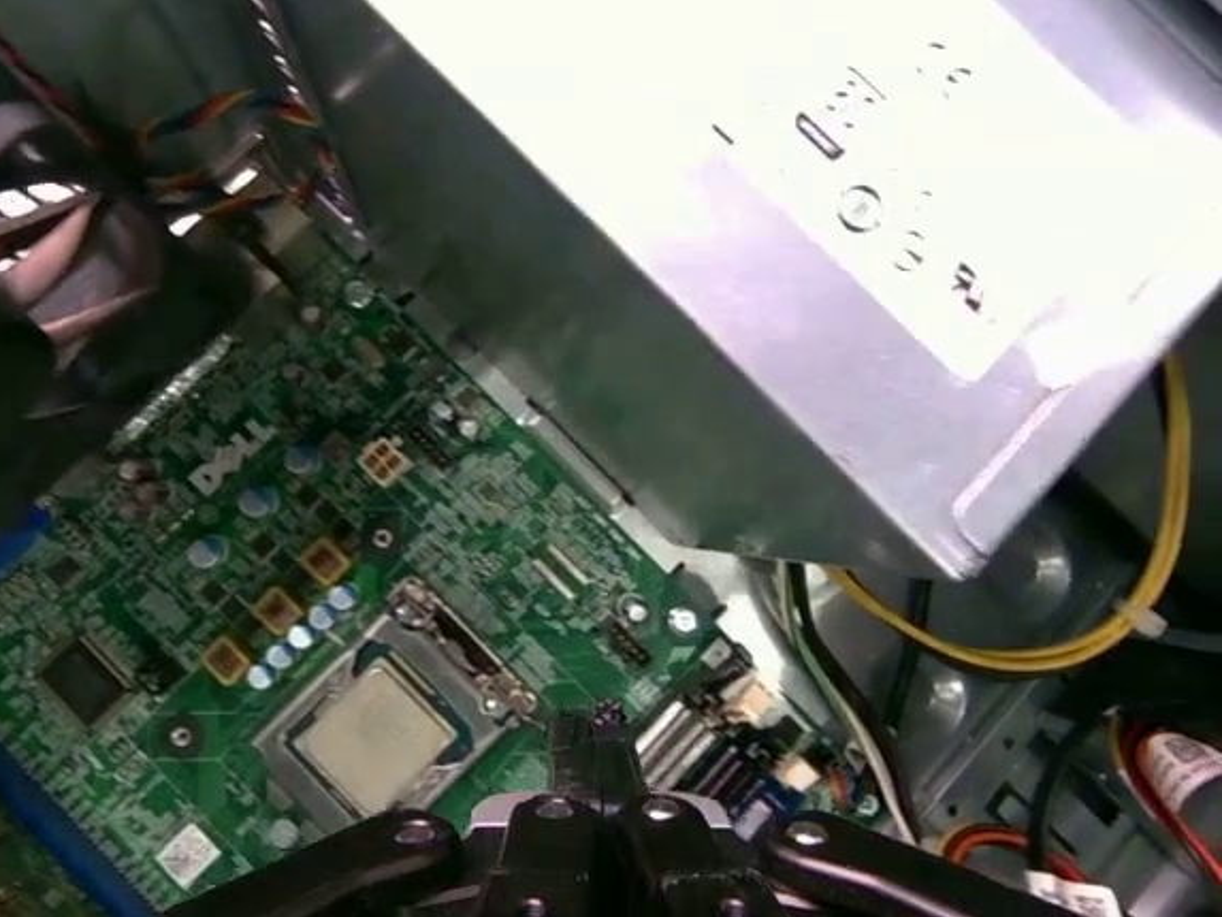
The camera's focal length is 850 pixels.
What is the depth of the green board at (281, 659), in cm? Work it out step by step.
Actual size: about 16.0 cm
Endpoints: (91, 839), (524, 431)
Size in the image = sqrt((524 - 91)^2 + (839 - 431)^2) = 595 px
Depth = focal length * actual size / size in the image = 850 * 16.0 / 595 = 22.9 cm
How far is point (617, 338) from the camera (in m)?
0.136
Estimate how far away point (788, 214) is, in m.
0.108
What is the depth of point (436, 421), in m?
0.241
